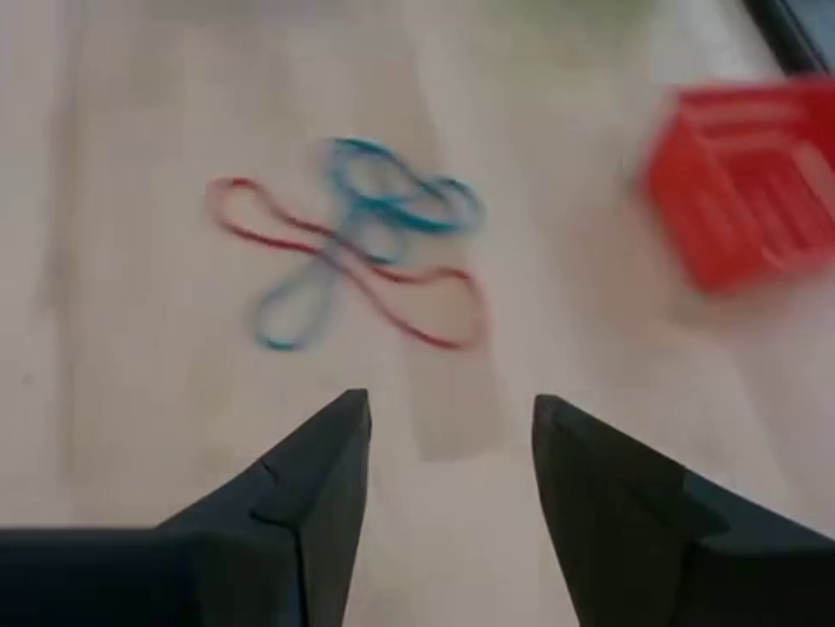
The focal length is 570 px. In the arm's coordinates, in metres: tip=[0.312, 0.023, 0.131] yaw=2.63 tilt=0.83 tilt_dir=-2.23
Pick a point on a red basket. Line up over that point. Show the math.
Red basket: pixel (792, 185)
Going straight down, the gripper lands at: (372, 508)
Offset right in the picture ≈ 0.278 m
Offset up in the picture ≈ 0.215 m
Picture right, in the arm's axes = (cos(yaw), sin(yaw)) = (cos(2.63), sin(2.63)) = (-0.872, 0.490)
Picture up, in the arm's axes = (-sin(yaw), cos(yaw)) = (-0.490, -0.872)
Move = offset right × picture right + offset up × picture up = 0.278 × (-0.872, 0.490) + 0.215 × (-0.490, -0.872) = (-0.348, -0.051) m
Target = tip + move = (0.312, 0.023) + (-0.348, -0.051) = (-0.036, -0.028) m
Length of the move = √((-0.348)² + (-0.051)²) = 0.352 m
Lined up before the move (within 0.02 m)? 0.352 ≥ 0.02, so no
